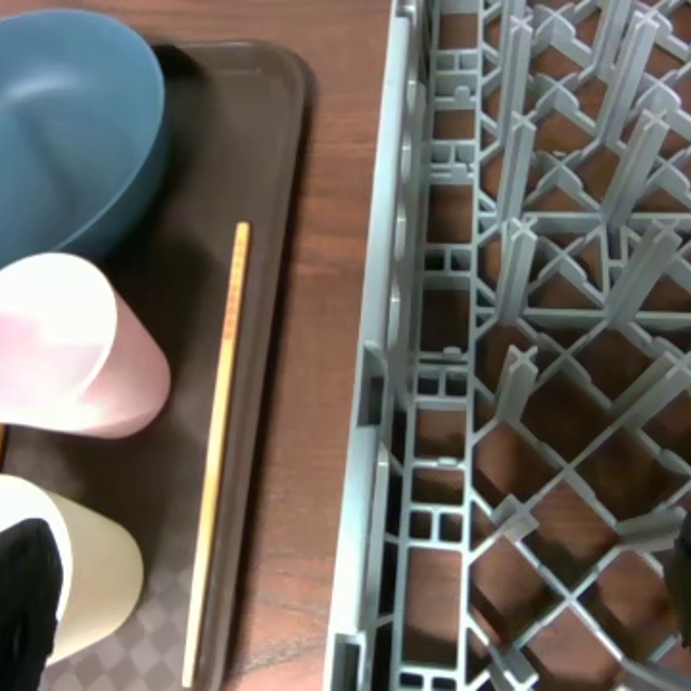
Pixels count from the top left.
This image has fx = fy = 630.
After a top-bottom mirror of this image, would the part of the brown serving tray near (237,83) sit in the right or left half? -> Left.
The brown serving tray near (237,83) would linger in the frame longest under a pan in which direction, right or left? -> Left.
